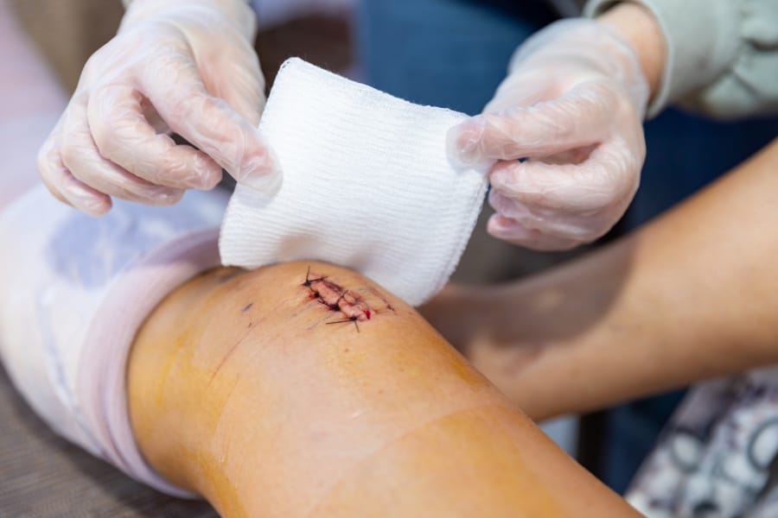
What's the transparent plastic glove at (x=561, y=136)'s width? Roughly is fine.
About 10 centimetres.
please estimate depth for the transparent plastic glove at (x=561, y=136)
Roughly is fine.
About 51 centimetres.
